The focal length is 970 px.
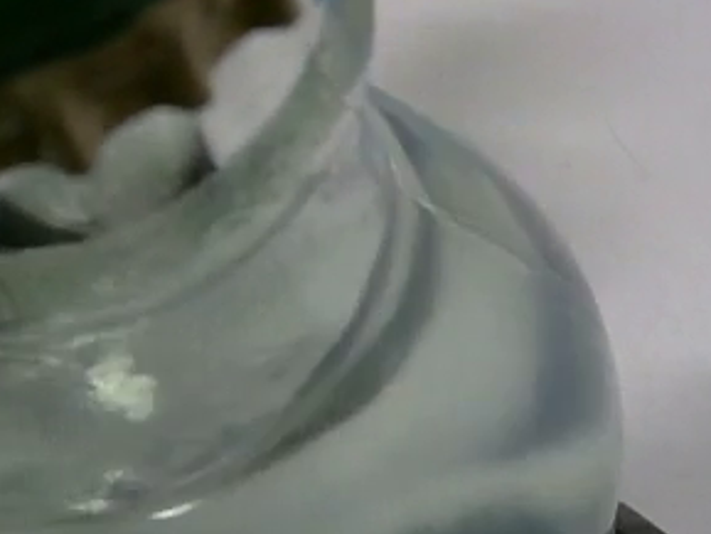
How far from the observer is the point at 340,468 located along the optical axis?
0.088 metres

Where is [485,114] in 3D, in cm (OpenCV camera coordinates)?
(4.5, -5.2, 34.5)

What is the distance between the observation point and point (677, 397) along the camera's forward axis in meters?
0.280

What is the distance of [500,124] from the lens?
34.1 centimetres

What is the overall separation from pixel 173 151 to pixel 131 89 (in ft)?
0.037

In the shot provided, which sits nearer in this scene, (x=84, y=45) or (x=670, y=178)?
(x=84, y=45)

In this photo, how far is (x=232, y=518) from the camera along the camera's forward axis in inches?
3.38

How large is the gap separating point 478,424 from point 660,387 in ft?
0.672

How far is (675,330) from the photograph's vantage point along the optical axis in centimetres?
29.0

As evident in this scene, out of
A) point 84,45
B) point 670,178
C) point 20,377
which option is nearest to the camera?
point 84,45

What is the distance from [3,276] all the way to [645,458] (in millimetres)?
239

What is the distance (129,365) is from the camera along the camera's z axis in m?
0.077

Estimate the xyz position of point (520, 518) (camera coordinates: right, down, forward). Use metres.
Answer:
(0.017, 0.026, 0.098)

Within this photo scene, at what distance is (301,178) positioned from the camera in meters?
0.075

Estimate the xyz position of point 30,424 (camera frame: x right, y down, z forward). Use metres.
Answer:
(-0.027, 0.013, 0.080)

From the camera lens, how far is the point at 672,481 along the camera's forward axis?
0.881ft

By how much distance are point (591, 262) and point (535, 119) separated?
0.059 metres

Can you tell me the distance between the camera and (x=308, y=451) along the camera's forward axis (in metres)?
0.087

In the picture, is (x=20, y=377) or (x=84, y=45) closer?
(x=84, y=45)

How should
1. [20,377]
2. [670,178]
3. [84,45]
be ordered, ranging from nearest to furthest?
[84,45] → [20,377] → [670,178]

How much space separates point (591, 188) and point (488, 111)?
0.048 meters
